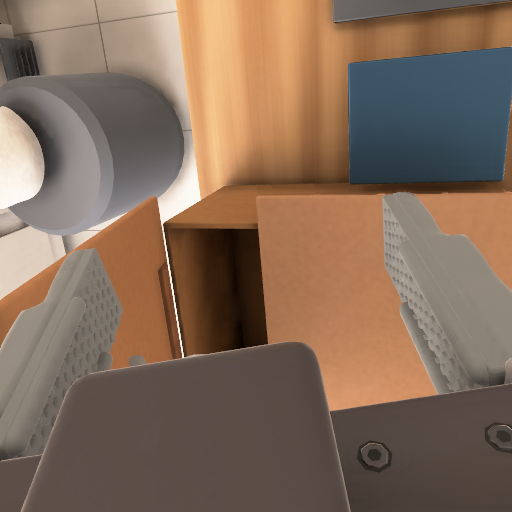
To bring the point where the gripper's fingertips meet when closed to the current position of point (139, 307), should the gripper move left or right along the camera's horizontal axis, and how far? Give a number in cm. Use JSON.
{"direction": "left", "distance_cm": 7.5}

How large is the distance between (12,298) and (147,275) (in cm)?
14.4

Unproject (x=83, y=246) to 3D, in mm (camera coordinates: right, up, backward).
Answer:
(-92, 5, -244)

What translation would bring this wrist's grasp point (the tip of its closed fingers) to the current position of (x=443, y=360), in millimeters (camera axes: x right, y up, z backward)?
(49, -25, 48)

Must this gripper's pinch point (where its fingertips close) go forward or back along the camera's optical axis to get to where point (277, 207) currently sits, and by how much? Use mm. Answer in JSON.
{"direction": "forward", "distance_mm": 162}

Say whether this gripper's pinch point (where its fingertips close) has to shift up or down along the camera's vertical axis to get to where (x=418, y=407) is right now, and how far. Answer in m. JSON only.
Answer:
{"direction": "down", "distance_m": 0.023}

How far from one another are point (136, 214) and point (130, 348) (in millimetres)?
89

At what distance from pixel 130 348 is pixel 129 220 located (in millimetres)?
83

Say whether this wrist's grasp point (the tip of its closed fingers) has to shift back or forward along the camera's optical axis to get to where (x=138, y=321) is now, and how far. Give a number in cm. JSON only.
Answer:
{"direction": "forward", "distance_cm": 15.1}

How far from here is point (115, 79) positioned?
1.155 metres

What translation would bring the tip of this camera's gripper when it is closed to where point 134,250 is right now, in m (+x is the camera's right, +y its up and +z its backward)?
(-0.077, 0.004, -0.149)

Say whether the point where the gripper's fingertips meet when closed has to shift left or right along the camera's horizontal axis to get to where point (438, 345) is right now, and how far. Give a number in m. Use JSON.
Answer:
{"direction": "right", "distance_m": 0.050}

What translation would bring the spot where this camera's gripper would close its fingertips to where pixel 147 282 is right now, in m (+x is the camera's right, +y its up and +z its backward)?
(-0.073, -0.019, -0.169)

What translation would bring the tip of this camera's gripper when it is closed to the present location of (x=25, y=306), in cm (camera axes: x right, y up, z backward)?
(-9.2, -2.1, -3.4)

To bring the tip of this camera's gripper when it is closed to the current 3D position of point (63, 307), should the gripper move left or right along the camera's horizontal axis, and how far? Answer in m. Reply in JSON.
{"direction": "left", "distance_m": 0.049}

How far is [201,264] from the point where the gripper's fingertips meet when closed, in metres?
0.271

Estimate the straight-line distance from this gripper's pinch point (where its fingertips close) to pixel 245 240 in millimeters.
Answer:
340

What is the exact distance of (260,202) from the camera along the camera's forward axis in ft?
1.057

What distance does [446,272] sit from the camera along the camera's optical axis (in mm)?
110

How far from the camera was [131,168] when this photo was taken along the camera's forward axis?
42.11 inches
